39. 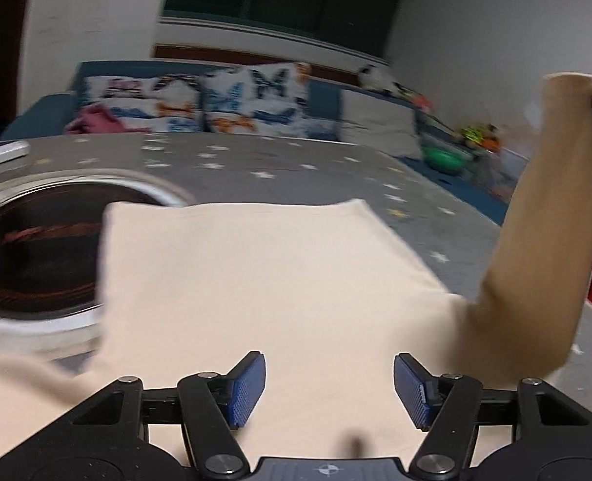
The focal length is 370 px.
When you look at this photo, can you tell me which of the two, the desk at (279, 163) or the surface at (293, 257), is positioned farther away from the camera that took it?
the desk at (279, 163)
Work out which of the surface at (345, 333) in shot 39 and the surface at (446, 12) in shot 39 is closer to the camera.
the surface at (345, 333) in shot 39
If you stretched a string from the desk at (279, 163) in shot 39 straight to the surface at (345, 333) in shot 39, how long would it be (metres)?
approximately 0.4 m
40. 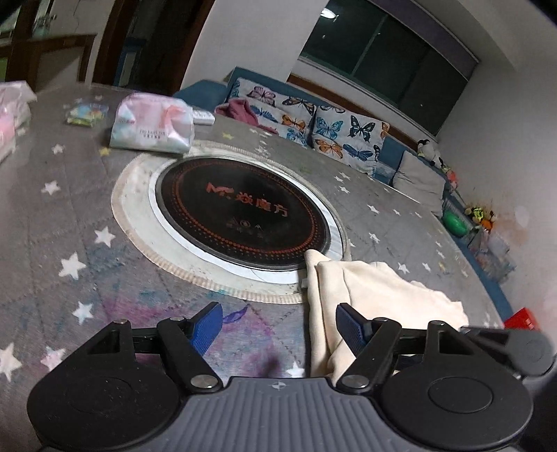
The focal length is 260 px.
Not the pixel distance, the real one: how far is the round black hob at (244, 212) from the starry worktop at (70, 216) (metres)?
approximately 0.2 m
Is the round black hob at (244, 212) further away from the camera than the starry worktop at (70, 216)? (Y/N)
Y
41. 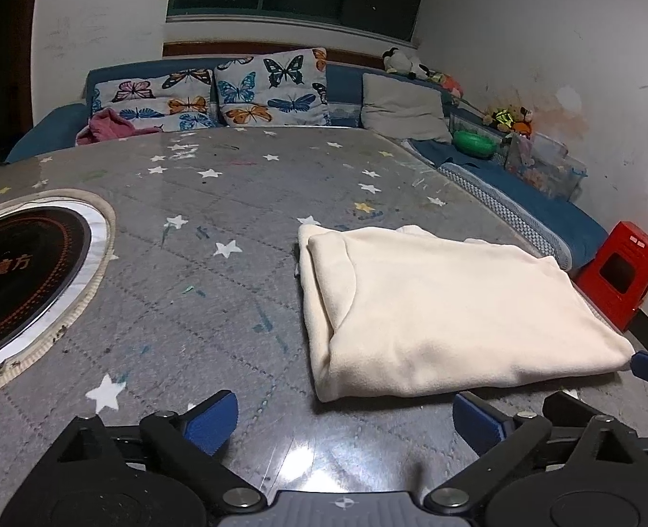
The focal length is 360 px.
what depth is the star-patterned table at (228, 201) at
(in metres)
approximately 0.4 m
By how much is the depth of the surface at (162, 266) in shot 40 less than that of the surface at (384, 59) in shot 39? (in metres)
2.8 m
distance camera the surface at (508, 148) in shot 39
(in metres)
approximately 2.0 m
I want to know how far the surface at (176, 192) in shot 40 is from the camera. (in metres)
approximately 0.3 m
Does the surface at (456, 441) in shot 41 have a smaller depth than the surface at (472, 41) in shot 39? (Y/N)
Y
